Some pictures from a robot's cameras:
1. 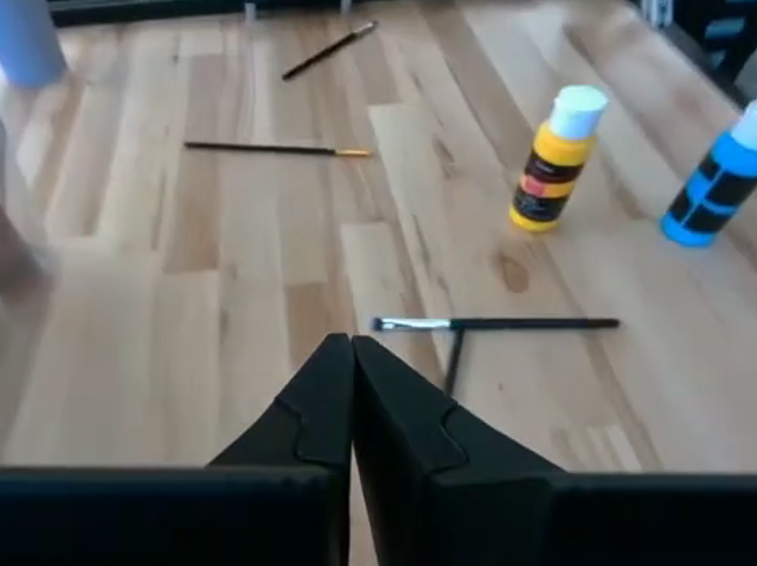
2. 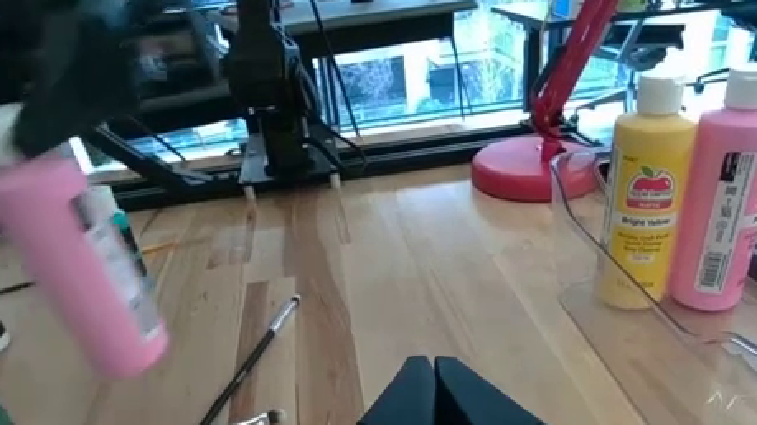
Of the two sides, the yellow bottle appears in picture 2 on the right.
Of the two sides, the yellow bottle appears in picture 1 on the right.
